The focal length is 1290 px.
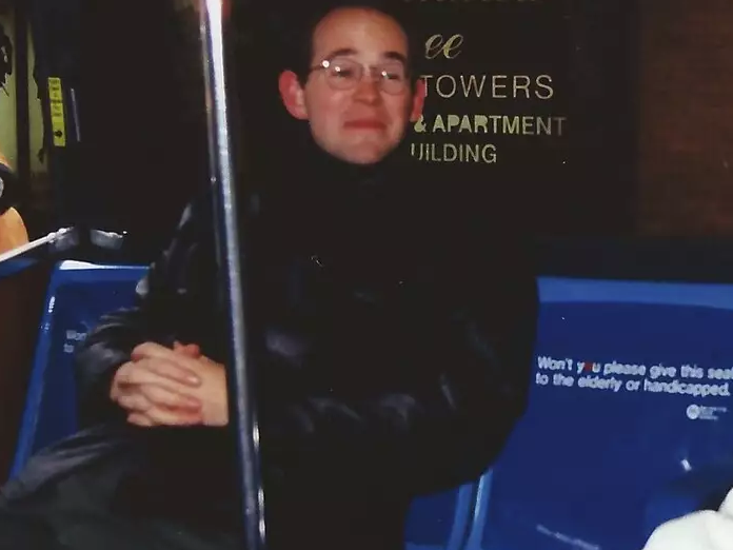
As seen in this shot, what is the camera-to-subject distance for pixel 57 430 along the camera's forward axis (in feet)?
11.5

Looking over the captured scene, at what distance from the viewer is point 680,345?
268 cm

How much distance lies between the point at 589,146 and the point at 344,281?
524cm

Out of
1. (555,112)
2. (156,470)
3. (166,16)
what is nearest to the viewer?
(156,470)

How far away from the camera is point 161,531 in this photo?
240 centimetres

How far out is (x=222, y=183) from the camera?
1.95 meters

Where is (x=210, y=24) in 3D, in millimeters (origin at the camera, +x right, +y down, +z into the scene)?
(-229, -372, 1972)

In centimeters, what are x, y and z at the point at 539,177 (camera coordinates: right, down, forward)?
(105, -59, 775)

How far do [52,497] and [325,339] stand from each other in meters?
0.63

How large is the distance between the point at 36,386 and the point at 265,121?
3.12 feet

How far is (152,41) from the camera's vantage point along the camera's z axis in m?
4.31

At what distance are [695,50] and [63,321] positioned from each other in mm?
5086

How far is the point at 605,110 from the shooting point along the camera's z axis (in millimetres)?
7637

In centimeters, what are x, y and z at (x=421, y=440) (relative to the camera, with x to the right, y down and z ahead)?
(11, 32, 247)

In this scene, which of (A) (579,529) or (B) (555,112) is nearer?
(A) (579,529)

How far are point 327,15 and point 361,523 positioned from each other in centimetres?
104

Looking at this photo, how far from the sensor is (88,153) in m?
4.00

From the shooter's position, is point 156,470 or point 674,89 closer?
point 156,470

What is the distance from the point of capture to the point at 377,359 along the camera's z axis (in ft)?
8.49

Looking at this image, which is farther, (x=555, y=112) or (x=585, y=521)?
(x=555, y=112)

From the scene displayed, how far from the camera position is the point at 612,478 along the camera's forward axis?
107 inches

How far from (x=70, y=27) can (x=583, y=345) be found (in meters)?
2.03

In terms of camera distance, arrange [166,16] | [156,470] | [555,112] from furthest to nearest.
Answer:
[555,112]
[166,16]
[156,470]
